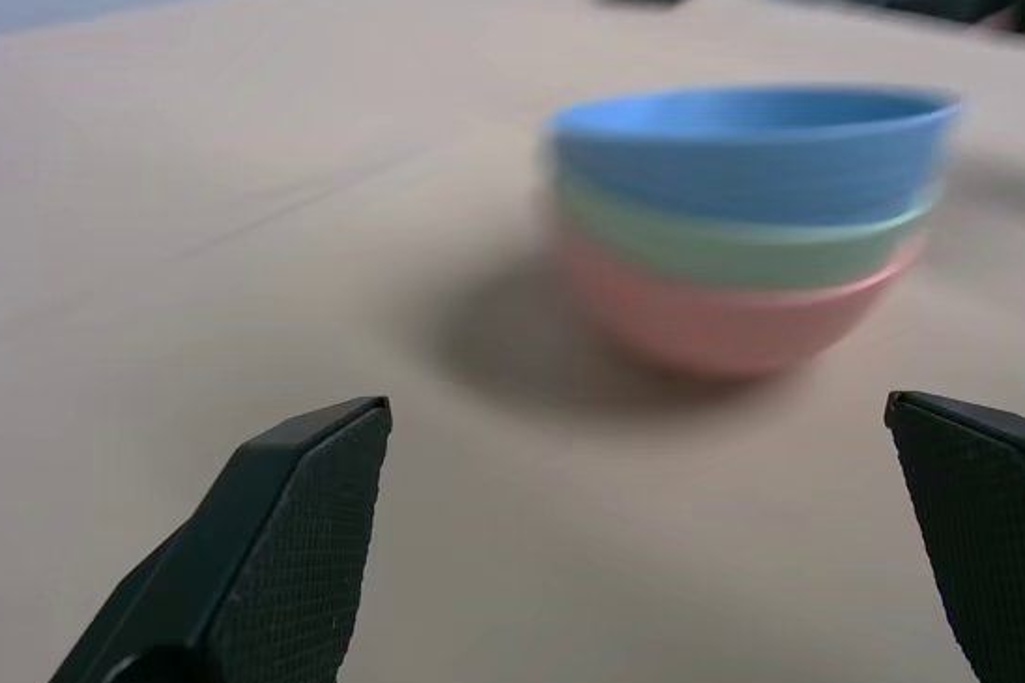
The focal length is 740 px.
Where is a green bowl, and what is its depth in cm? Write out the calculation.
Position in the image: (707, 253)
Edges: (580, 226), (901, 242)
Span in the image = sqrt((901 - 580)^2 + (242 - 226)^2) = 321 px
Physical span ≈ 10.1 cm
Depth = focal length * physical span / span in the image = 740 * 10.1 / 321 = 23.3 cm
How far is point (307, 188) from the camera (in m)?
0.384
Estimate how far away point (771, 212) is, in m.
0.210
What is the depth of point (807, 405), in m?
0.266
